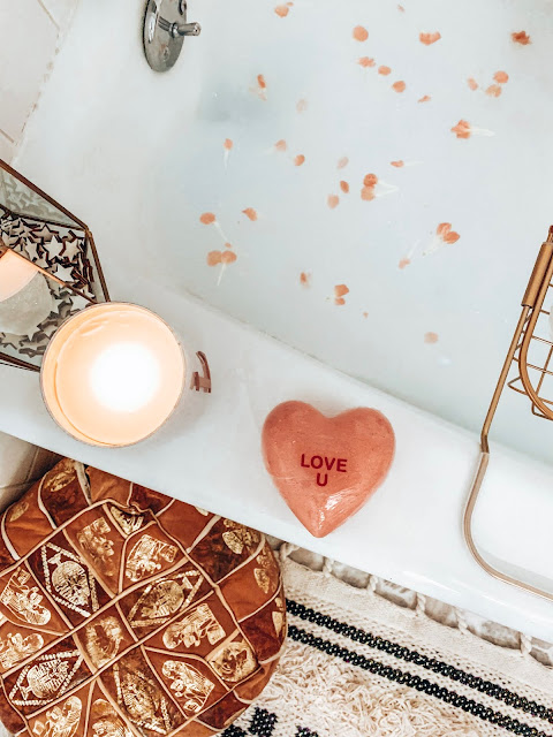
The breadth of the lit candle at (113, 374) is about 8.4 cm.
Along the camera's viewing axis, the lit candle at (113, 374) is 58.8 cm out.
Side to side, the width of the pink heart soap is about 7.5 cm.
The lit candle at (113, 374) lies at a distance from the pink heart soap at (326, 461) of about 13.8 cm.
